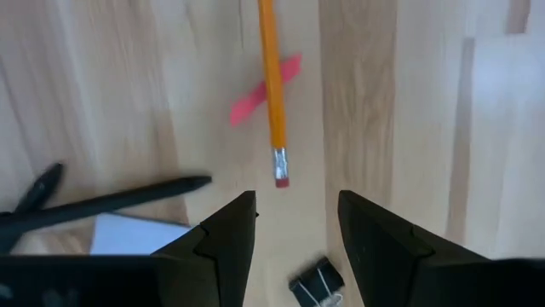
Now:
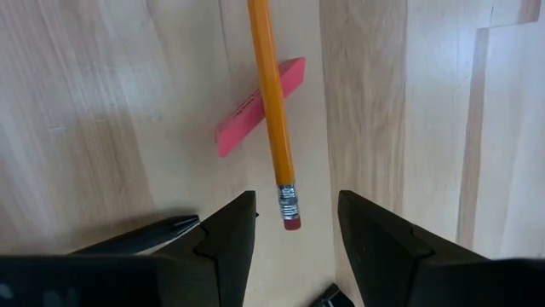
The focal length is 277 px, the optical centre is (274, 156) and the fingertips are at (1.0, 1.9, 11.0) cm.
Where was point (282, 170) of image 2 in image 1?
[276, 134]
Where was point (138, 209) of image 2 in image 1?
[166, 167]
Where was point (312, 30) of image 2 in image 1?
[312, 31]
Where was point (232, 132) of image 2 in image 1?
[241, 107]
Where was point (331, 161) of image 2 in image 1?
[325, 144]
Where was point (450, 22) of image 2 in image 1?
[438, 28]
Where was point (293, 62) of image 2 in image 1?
[293, 56]
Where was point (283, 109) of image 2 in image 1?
[281, 90]
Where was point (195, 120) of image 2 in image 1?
[215, 100]
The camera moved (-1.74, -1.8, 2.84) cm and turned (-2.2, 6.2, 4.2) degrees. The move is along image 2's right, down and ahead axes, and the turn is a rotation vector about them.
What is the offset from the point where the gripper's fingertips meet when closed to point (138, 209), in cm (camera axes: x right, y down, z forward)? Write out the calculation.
In image 1: (166, 167)
Lens distortion: small
Without the rotation = (166, 167) rotated by (2.2, -6.2, -4.2) degrees = (131, 166)
Disparity in y = 166 - 209 = -43 px
Pixels from centre = 166 - 156 = 10 px
Depth = (focal length * move down - pixels from centre * move ahead) / disparity = (277 * (-1.8) - 10 * 2.84) / (-43) = (-498.6 - 28.4) / (-43) = -527 / (-43) = 12.3 cm
Right of the camera = (x - centre x) * depth / focal length = (138 - 274) * 12.3 / 277 = -6.0 cm
Down from the camera = (y - centre y) * depth / focal length = (209 - 156) * 12.3 / 277 = 2.4 cm
Offset = (right, down, depth) - fingertips = (-6.0, 2.4, 12.3) - (1.0, 1.9, 11.0) = (-7.0, 0.5, 1.3) cm
If I closed now, would that point be between the fingertips? no
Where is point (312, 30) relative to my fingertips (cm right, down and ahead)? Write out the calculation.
In image 1: (312, 31)
Lens distortion: small
Without the rotation = (312, 31) rotated by (2.2, -6.2, -4.2) degrees = (273, 18)
Disparity in x = 273 - 312 = -39 px
Pixels from centre = 273 - 274 = -1 px
Depth = (focal length * move right - pixels from centre * move ahead) / disparity = (277 * (-1.74) - (-1) * 2.84) / (-39) = (-481.98 - (-2.84)) / (-39) = -479.14 / (-39) = 12.3 cm
Right of the camera = (x - centre x) * depth / focal length = (312 - 274) * 12.3 / 277 = 1.7 cm
Down from the camera = (y - centre y) * depth / focal length = (30 - 156) * 12.3 / 277 = -5.6 cm
Offset = (right, down, depth) - fingertips = (1.7, -5.6, 12.3) - (1.0, 1.9, 11.0) = (0.7, -7.5, 1.3) cm
If I closed now, would that point be between the fingertips? no
